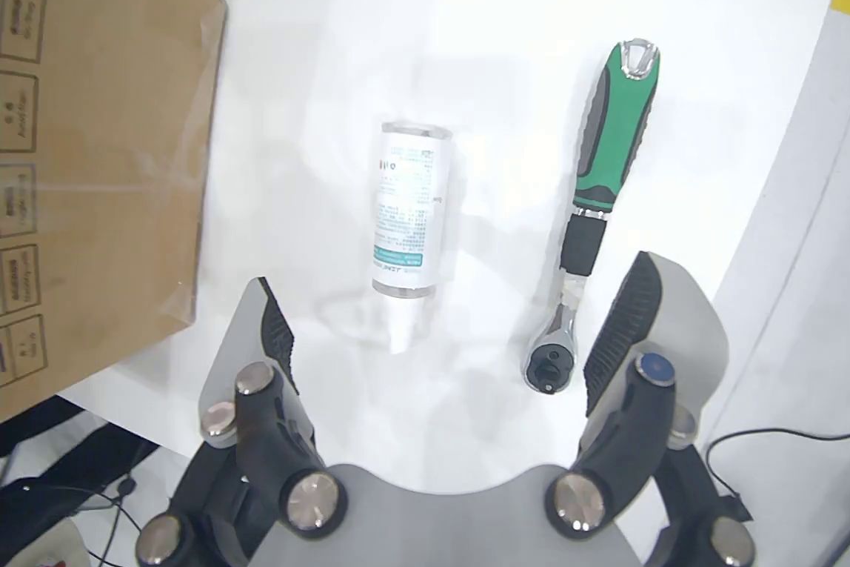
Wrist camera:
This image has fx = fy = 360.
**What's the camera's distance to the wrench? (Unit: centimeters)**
~18.8 centimeters

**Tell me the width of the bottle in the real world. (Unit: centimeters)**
~3.7 centimeters

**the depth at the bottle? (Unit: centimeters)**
~19.4 centimeters

